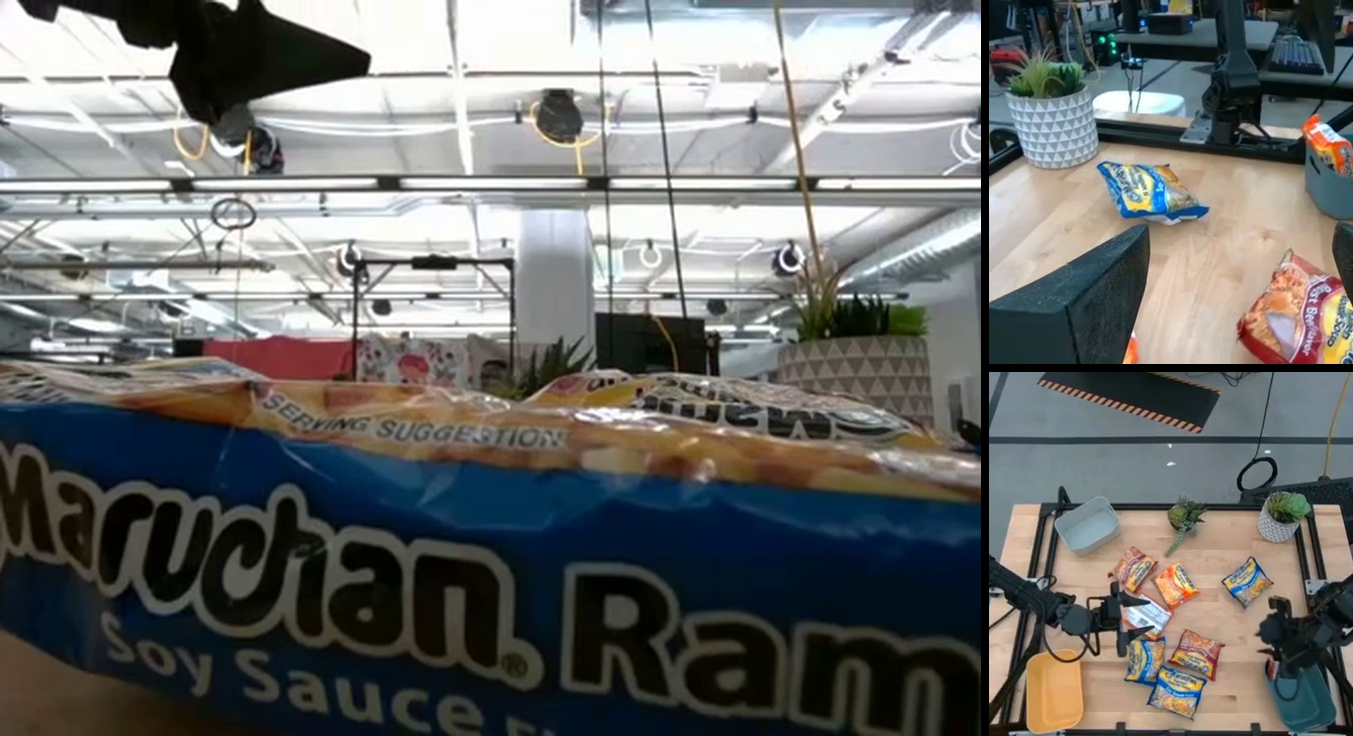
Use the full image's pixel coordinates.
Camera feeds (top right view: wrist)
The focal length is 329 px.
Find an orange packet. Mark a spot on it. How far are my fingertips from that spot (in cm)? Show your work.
Where the fingertips would meet: at (1244, 242), depth ≈ 11.0 cm
Orange packet: at (1330, 155), depth ≈ 42.3 cm
Forward = object depth − fingertip depth = 42.3 − 11.0 = 31.3 cm
Right of the fingertips ≈ 14.0 cm
Down from the fingertips ≈ -5.8 cm
Distance = √(forward² + right² + down²) = √(31.3² + 14.0² + (-5.8)²) = 34.8 cm
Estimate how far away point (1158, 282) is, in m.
0.363
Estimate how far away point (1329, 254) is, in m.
0.410
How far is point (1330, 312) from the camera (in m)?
0.280
